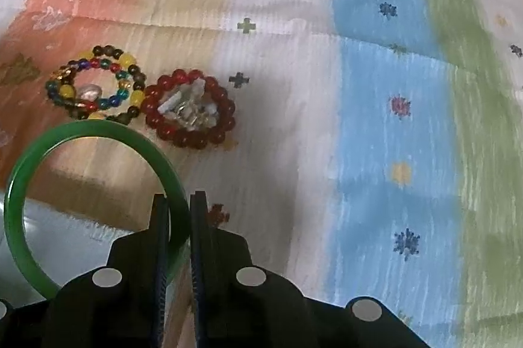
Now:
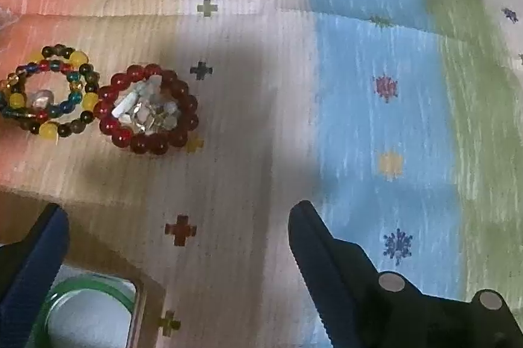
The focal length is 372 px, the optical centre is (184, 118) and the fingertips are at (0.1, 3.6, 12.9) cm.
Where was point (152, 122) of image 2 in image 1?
[195, 120]
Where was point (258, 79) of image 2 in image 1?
[288, 92]
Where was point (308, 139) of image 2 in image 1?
[331, 147]
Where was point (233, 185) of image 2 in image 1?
[263, 181]
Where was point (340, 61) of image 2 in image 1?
[361, 81]
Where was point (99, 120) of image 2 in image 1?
[145, 114]
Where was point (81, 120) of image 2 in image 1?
[128, 113]
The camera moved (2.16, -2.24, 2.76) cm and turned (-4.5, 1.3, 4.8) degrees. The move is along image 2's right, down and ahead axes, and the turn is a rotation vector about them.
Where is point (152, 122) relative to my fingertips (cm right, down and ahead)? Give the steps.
In image 1: (195, 120)
Lens distortion: small
Corrected for the turn = (195, 120) rotated by (4.5, -1.3, -4.8) degrees = (185, 90)
Shift in x = 185 − 152 = 33 px
Pixels from centre = 185 − 184 = 1 px
Depth = (focal length × move right − pixels from centre × move ahead) / shift = (372 × 2.16 − 1 × 2.76) / 33 = (803.52 − 2.76) / 33 = 800.76 / 33 = 24.3 cm
Right of the camera = (x − centre x) × depth / focal length = (152 − 184) × 24.3 / 372 = -2.1 cm
Down from the camera = (y − centre y) × depth / focal length = (122 − 118) × 24.3 / 372 = 0.3 cm
Offset = (right, down, depth) − fingertips = (-2.1, 0.3, 24.3) − (0.1, 3.6, 12.9) = (-2.2, -3.3, 11.4) cm
Would the fingertips close on that exact spot? no
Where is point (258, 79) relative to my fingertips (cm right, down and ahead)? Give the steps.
In image 1: (288, 92)
Lens distortion: small
Corrected for the turn = (288, 92) rotated by (4.5, -1.3, -4.8) degrees = (276, 54)
Shift in y = 54 − 79 = -25 px
Pixels from centre = 54 − 118 = -64 px
Depth = (focal length × move down − pixels from centre × move ahead) / shift = (372 × (-2.24) − (-64) × 2.76) / (-25) = (-833.28 − (-176.64)) / (-25) = -656.64 / (-25) = 26.3 cm
Right of the camera = (x − centre x) × depth / focal length = (258 − 184) × 26.3 / 372 = 5.2 cm
Down from the camera = (y − centre y) × depth / focal length = (79 − 118) × 26.3 / 372 = -2.8 cm
Offset = (right, down, depth) − fingertips = (5.2, -2.8, 26.3) − (0.1, 3.6, 12.9) = (5.1, -6.4, 13.4) cm
Would the fingertips close on that exact spot? no
